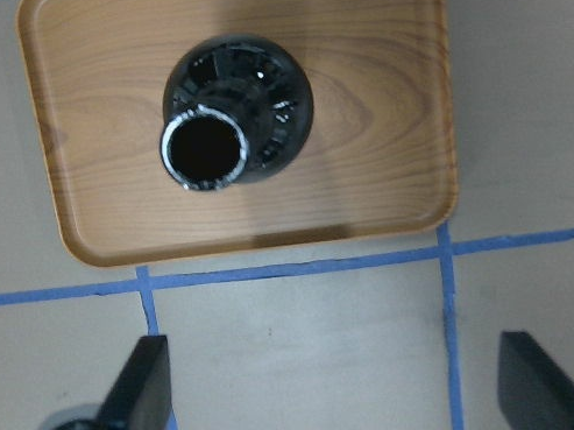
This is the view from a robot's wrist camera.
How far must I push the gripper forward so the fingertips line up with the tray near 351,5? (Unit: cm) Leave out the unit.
25.0

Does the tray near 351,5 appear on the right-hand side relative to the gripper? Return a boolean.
True

